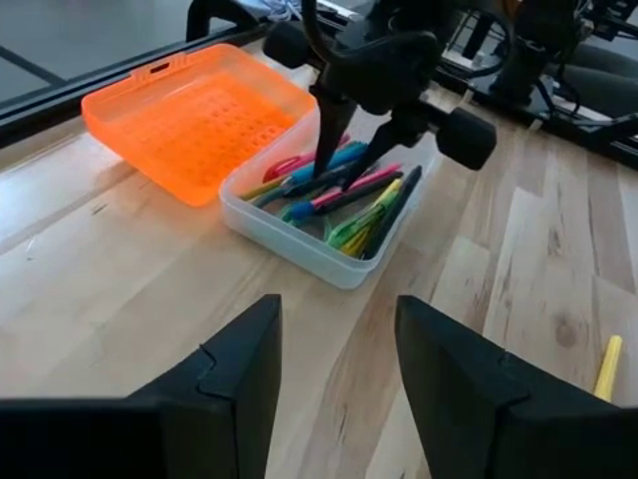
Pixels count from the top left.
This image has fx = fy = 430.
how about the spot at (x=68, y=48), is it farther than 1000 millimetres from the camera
yes

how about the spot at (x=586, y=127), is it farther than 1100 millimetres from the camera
no

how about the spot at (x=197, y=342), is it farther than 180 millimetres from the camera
yes

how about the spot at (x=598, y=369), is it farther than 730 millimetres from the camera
no

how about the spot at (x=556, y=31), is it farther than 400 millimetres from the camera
yes

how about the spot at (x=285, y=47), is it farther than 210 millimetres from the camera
yes

